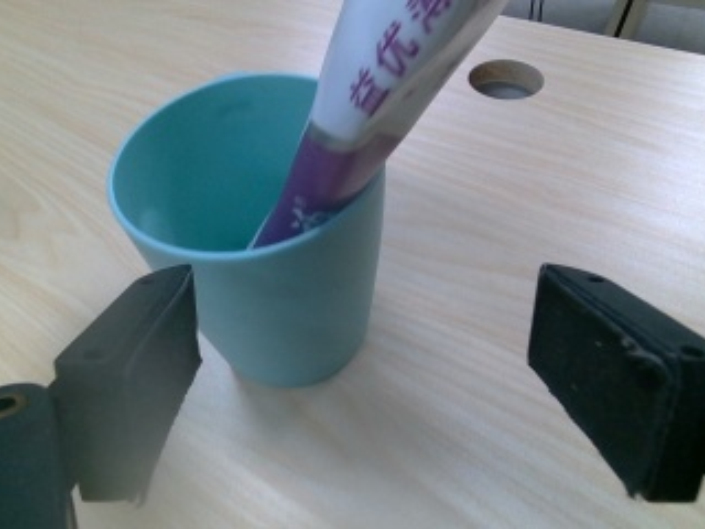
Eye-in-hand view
teal cup visible ... Yes.
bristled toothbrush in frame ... No.
the spot at 131,175 distance from lens (centimeters) ... 15
